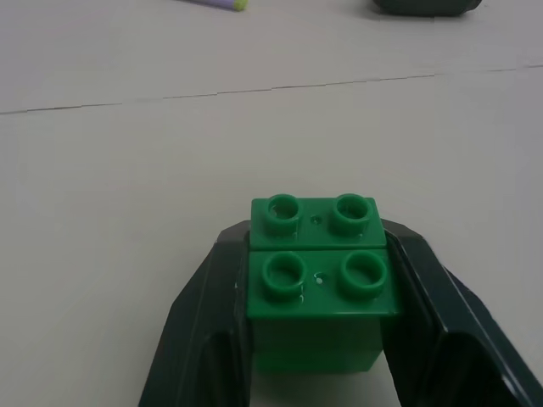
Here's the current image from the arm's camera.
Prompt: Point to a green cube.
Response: x=319, y=280

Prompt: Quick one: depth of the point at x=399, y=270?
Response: 2.8 inches

